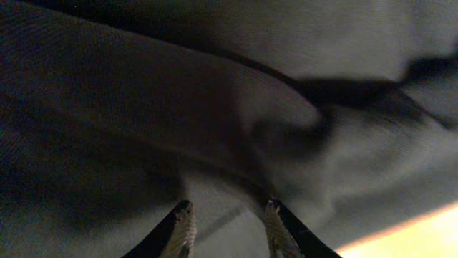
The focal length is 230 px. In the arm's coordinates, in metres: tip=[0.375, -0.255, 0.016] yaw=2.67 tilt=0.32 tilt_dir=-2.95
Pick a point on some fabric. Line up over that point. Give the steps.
Fabric: pixel (222, 104)
Going straight down, the gripper lands at: (220, 193)
Gap right in the picture ≈ 0.000 m
Gap up in the picture ≈ 0.042 m
Picture right, in the arm's axes = (cos(yaw), sin(yaw)) = (cos(2.67), sin(2.67)) = (-0.891, 0.454)
Picture up, in the arm's axes = (-sin(yaw), cos(yaw)) = (-0.454, -0.891)
Move = gap right × picture right + gap up × picture up = 0.000 × (-0.891, 0.454) + 0.042 × (-0.454, -0.891) = (-0.019, -0.037) m
Target = tip + move = (0.375, -0.255) + (-0.019, -0.037) = (0.356, -0.292) m
Length of the move = √((-0.019)² + (-0.037)²) = 0.042 m
Lined up before moving (within 0.02 m)? 0.042 ≥ 0.02, so no
